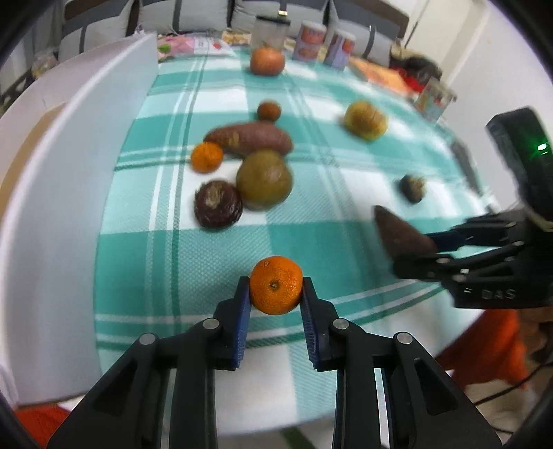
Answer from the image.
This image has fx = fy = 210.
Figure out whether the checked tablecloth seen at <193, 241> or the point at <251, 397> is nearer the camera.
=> the point at <251, 397>
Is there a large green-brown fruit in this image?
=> yep
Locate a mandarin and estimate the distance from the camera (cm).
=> <275, 289>, 10.4 cm
